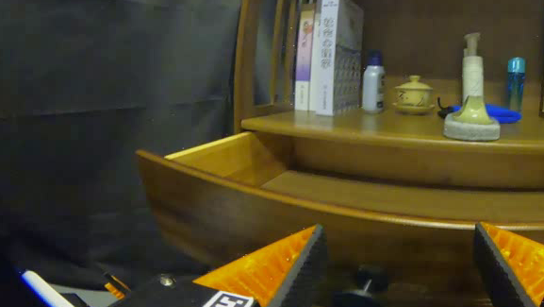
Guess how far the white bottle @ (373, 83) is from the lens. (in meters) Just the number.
0.555
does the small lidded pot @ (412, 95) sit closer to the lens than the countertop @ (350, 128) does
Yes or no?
No.
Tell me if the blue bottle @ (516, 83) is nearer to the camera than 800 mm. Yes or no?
Yes.
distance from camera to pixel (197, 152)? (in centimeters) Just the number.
39.0
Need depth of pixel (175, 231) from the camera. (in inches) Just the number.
12.7
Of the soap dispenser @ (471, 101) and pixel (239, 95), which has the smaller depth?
soap dispenser @ (471, 101)
